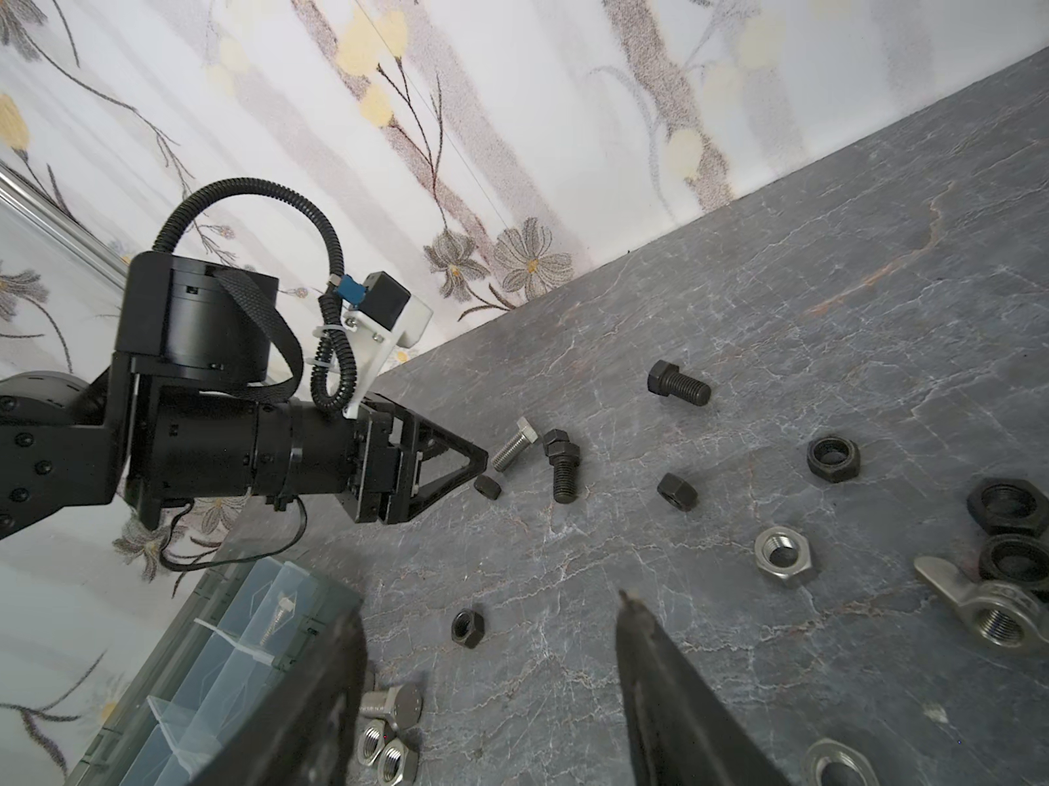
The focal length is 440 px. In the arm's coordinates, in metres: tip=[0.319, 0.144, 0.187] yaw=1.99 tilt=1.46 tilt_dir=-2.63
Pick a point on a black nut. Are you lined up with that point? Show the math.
Black nut: at (1006, 503)
Where the gripper would land if it went straight down: below the image
Error right in the image: about 0.140 m
Error up in the image: about 0.072 m
Image right, in the arm's axes = (cos(yaw), sin(yaw)) = (cos(1.99), sin(1.99)) = (-0.407, 0.913)
Image up, in the arm's axes = (-sin(yaw), cos(yaw)) = (-0.913, -0.407)
Move = error right * image right + error up * image up = 0.140 * (-0.407, 0.913) + 0.072 * (-0.913, -0.407) = (-0.123, 0.099) m
Goal = tip + move = (0.319, 0.144) + (-0.123, 0.099) = (0.196, 0.243) m
Distance to move = sqrt((-0.123)^2 + 0.099^2) = 0.158 m
Lined up (within 0.02 m)? 0.158 >= 0.02, so no
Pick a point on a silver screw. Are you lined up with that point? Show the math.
Silver screw: at (526, 435)
Where the gripper would land if it went straight down: below the image
Error right in the image: about -0.074 m
Error up in the image: about 0.246 m
Image right, in the arm's axes = (cos(yaw), sin(yaw)) = (cos(1.99), sin(1.99)) = (-0.407, 0.913)
Image up, in the arm's axes = (-sin(yaw), cos(yaw)) = (-0.913, -0.407)
Move = error right * image right + error up * image up = -0.074 * (-0.407, 0.913) + 0.246 * (-0.913, -0.407) = (-0.194, -0.168) m
Goal = tip + move = (0.319, 0.144) + (-0.194, -0.168) = (0.125, -0.024) m
Distance to move = sqrt((-0.194)^2 + (-0.168)^2) = 0.257 m
Lined up (within 0.02 m)? 0.257 >= 0.02, so no
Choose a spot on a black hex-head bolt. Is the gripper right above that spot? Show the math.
Black hex-head bolt: at (665, 380)
Where the gripper would land if it went straight down: below the image
Error right in the image: about 0.048 m
Error up in the image: about 0.214 m
Image right, in the arm's axes = (cos(yaw), sin(yaw)) = (cos(1.99), sin(1.99)) = (-0.407, 0.913)
Image up, in the arm's axes = (-sin(yaw), cos(yaw)) = (-0.913, -0.407)
Move = error right * image right + error up * image up = 0.048 * (-0.407, 0.913) + 0.214 * (-0.913, -0.407) = (-0.215, -0.043) m
Goal = tip + move = (0.319, 0.144) + (-0.215, -0.043) = (0.104, 0.101) m
Distance to move = sqrt((-0.215)^2 + (-0.043)^2) = 0.219 m
Lined up (within 0.02 m)? 0.219 >= 0.02, so no
